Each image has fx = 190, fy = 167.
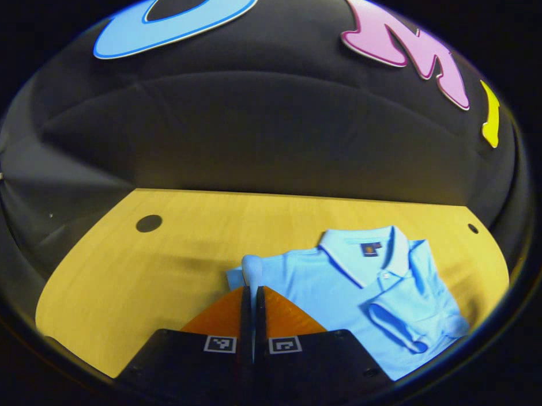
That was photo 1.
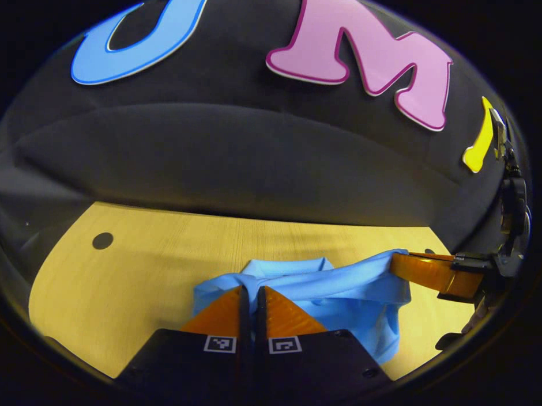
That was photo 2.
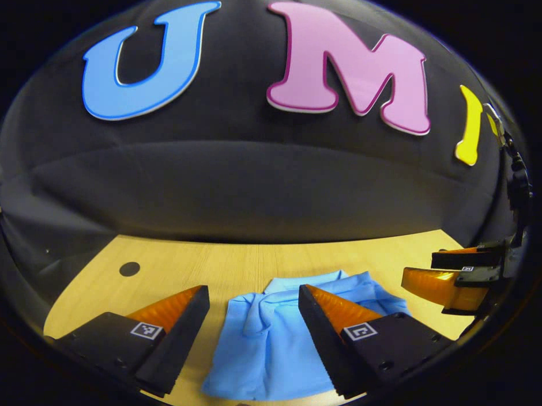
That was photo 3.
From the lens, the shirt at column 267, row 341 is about 7 in away.
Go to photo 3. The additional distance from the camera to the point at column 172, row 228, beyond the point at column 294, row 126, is 4 in.
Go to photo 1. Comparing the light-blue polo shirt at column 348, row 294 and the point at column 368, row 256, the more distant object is the point at column 368, row 256.
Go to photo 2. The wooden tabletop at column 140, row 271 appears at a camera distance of 9 in.
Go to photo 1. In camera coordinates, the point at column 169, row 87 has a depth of 7 in.
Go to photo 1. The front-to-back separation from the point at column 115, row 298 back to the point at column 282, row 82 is 3 in.
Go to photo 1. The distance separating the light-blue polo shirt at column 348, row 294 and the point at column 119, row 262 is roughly 12 in.
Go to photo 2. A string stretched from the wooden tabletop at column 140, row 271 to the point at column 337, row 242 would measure 16 in.
